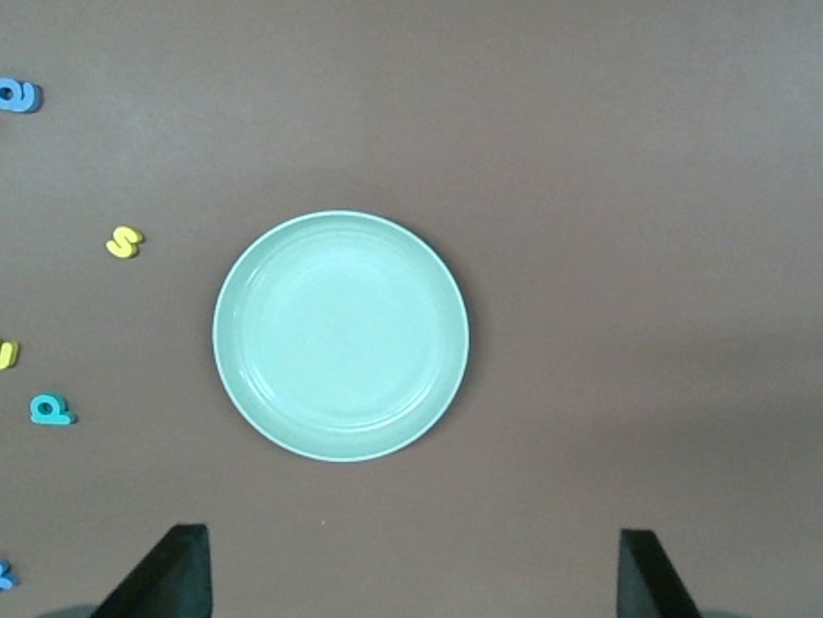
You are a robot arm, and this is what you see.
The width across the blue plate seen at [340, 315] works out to 0.197 meters.
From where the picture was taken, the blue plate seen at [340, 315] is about 0.560 meters away.
